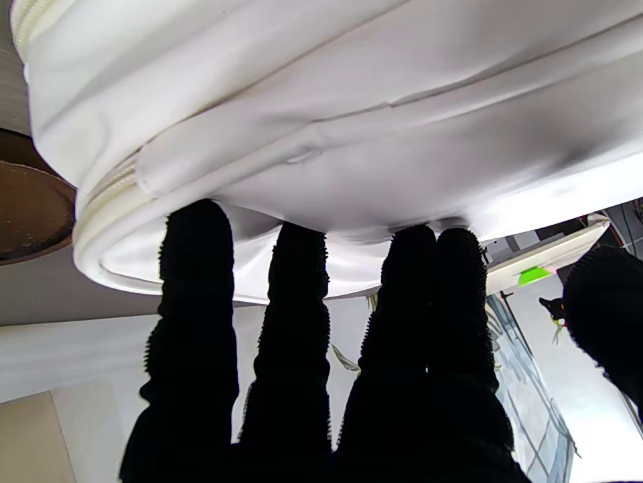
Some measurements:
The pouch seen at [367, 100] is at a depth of 7.9 centimeters.
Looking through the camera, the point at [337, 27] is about 7.0 centimeters away.
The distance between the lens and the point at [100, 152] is 9.2 centimeters.
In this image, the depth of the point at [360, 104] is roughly 8.0 centimeters.
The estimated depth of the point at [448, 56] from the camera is 7.4 centimeters.
